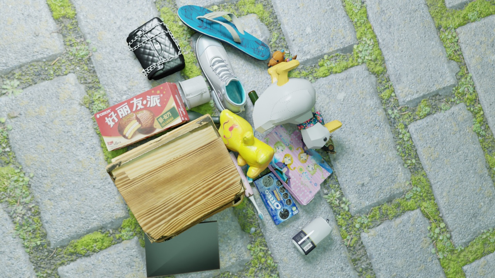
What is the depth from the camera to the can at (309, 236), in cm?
106.3
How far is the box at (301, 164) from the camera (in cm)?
106.8
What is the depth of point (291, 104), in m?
0.92
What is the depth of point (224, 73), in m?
0.95
